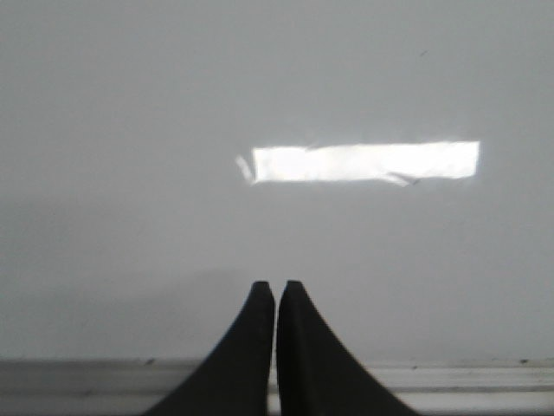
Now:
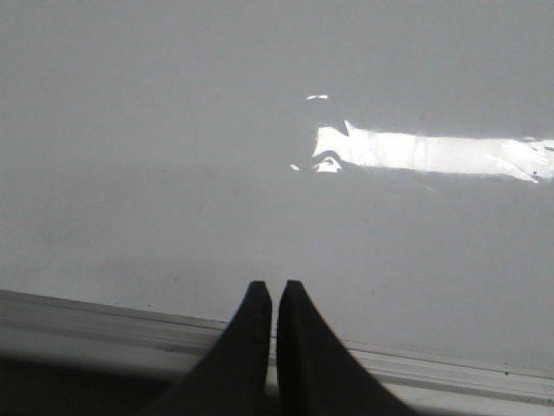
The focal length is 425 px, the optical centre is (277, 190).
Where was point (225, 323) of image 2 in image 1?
[137, 365]
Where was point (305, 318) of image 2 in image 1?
on the gripper
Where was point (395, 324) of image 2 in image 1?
hidden
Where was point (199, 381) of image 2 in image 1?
on the gripper
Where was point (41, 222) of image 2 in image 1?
out of view
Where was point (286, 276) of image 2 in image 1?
[198, 308]
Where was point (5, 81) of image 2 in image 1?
out of view
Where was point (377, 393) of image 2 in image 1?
on the gripper
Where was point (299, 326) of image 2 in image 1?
on the gripper
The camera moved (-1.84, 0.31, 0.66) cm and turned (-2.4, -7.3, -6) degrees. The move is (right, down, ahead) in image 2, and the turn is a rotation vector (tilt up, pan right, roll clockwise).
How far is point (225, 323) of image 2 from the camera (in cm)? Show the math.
Same point in image 1: (137, 365)
Lens distortion: small
With the camera's turn undone = (137, 365) rotated by (2.4, 7.3, 6) degrees = (181, 327)
Parallax in x = 181 − 225 = -44 px
Pixels from centre = 181 − 277 = -96 px
Depth = (focal length × move right − pixels from centre × move ahead) / parallax = (425 × (-1.84) − (-96) × 0.66) / (-44) = (-782 − (-63.36)) / (-44) = -718.64 / (-44) = 16.3 cm
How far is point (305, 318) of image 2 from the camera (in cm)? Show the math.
Same point in image 1: it moves with the camera, so can't triangulate
Estimated depth ≈ 9.2 cm
